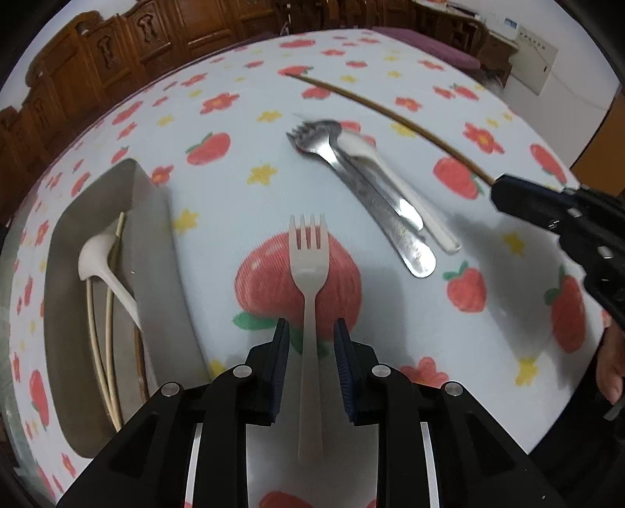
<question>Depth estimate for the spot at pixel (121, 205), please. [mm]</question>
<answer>roughly 169 mm</answer>
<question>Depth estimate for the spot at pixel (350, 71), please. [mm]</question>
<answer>roughly 262 mm</answer>
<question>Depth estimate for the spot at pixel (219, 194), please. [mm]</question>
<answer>roughly 180 mm</answer>
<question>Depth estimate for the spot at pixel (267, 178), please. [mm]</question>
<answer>roughly 182 mm</answer>
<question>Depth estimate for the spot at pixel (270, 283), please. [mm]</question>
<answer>roughly 149 mm</answer>
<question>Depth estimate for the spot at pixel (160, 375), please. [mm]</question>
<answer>roughly 81 mm</answer>
